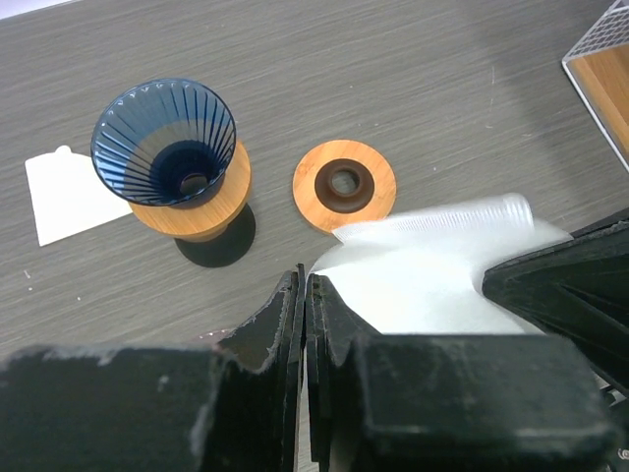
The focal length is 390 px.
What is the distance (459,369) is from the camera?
0.033 meters

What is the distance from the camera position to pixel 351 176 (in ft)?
1.482

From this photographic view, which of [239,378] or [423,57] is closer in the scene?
[239,378]

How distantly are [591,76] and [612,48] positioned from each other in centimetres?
5.8

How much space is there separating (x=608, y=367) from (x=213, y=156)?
0.275 m

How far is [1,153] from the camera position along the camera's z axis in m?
0.463

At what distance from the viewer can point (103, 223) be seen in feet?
1.442

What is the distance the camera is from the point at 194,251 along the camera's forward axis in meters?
0.408

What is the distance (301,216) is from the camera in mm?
446

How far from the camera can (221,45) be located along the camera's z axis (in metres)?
0.515

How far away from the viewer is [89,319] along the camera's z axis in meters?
0.409

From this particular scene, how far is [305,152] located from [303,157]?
0.018 m

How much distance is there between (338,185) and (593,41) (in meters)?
0.377

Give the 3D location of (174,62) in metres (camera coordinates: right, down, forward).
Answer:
(-0.186, -0.232, 0.506)

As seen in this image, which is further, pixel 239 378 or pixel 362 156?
pixel 362 156

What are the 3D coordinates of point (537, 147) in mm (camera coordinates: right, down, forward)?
(277, -112, 478)

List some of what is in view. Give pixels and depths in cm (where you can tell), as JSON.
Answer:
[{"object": "loose wooden ring", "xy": [343, 185]}, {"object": "dripper", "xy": [162, 138], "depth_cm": 29.7}]

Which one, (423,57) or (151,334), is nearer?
(151,334)
